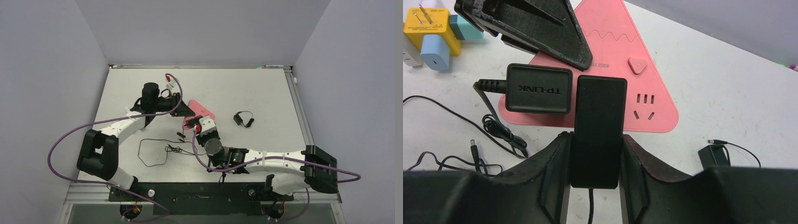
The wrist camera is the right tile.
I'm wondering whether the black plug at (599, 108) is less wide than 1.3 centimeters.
no
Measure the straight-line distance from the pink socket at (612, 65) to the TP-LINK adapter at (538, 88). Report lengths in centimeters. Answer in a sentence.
Between the pink socket at (612, 65) and the TP-LINK adapter at (538, 88), the distance is 7.4 centimeters.
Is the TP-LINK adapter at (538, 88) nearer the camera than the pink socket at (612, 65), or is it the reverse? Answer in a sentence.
Depth-wise, of the TP-LINK adapter at (538, 88) and the pink socket at (612, 65), the nearer is the TP-LINK adapter.
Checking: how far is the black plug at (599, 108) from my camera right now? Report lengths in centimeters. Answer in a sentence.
The camera sees the black plug at (599, 108) at a depth of 12.1 centimeters.
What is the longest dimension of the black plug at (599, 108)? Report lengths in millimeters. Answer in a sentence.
The longest visible dimension of the black plug at (599, 108) is 69 millimeters.
